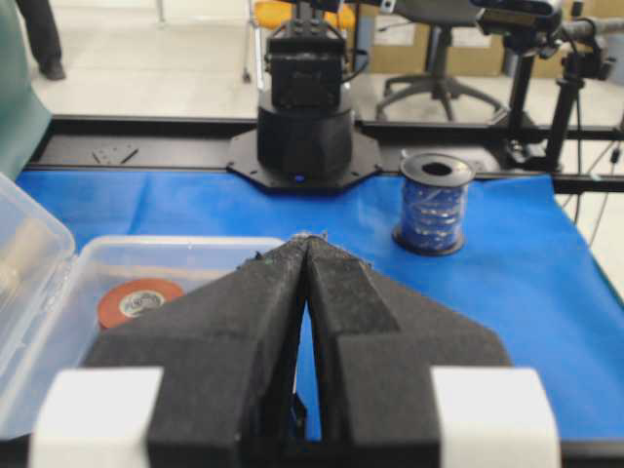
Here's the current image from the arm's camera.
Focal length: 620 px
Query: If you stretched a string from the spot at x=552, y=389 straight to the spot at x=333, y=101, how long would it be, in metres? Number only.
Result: 0.400
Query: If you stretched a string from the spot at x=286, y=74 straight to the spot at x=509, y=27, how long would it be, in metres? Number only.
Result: 0.251
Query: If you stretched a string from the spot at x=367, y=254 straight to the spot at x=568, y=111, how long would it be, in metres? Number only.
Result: 0.385
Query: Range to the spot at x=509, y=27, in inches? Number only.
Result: 26.7
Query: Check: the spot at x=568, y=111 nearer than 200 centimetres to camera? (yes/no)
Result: Yes
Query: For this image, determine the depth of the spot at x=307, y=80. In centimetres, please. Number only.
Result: 70.7
